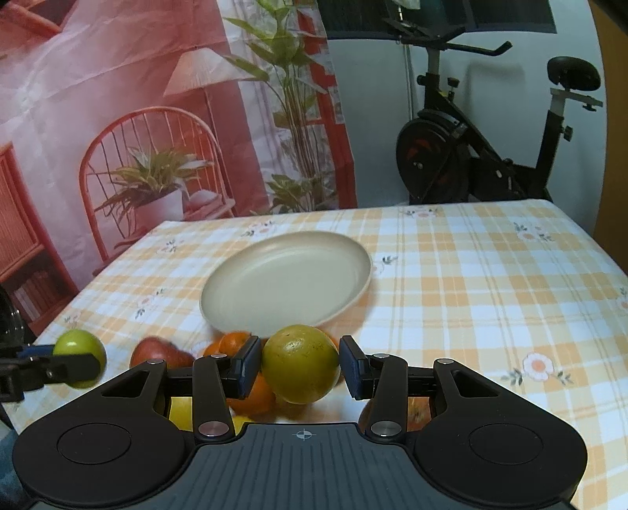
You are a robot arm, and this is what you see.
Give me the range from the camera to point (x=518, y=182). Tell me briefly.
82.6 cm from the camera.
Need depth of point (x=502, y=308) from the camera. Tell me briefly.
Around 23.4 cm.
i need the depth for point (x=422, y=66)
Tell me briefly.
Somewhere near 121.6 cm.
